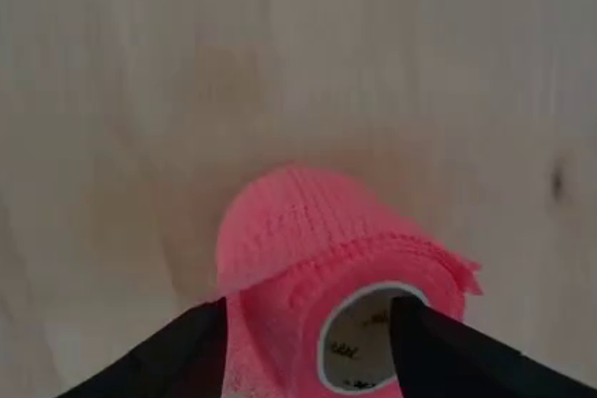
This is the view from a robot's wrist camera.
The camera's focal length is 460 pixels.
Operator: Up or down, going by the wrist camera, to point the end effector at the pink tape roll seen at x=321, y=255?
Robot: Up.
